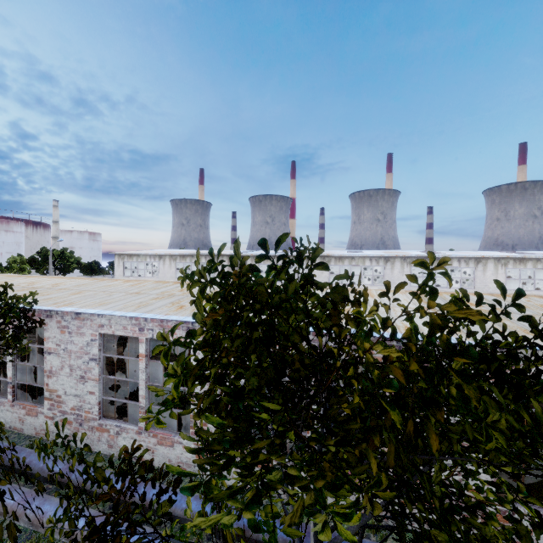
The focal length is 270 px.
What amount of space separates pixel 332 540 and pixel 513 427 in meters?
2.62

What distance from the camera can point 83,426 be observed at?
986 cm

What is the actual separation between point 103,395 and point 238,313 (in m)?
10.7

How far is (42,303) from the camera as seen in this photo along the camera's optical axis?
10812mm

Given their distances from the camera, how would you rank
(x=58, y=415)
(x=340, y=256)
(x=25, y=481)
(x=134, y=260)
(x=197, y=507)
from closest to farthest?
(x=25, y=481), (x=197, y=507), (x=58, y=415), (x=340, y=256), (x=134, y=260)

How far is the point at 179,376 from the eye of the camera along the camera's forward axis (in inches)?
98.3

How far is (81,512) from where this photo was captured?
2.94 m

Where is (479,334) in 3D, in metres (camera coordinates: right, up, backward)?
(5.34, -1.62, -6.96)

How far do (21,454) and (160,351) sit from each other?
1273cm

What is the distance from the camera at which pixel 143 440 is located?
30.1 ft

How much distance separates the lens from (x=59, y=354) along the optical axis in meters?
10.1

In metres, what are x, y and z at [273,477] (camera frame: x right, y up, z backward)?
(0.01, -1.04, -1.38)

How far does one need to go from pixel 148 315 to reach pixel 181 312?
3.44 ft

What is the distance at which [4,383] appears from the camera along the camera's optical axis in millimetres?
14594

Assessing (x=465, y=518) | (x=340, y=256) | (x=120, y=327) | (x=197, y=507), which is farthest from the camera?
(x=340, y=256)

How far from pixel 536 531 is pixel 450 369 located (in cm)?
144

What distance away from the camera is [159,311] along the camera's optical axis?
9.41 meters

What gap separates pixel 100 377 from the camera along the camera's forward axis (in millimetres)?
9734

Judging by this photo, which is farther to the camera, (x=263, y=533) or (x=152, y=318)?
(x=152, y=318)

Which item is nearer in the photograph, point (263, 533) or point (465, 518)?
point (263, 533)

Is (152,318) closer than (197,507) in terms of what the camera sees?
No

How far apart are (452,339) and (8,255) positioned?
96.9 m

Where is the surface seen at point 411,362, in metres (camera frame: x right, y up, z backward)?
(0.86, -0.56, -1.66)
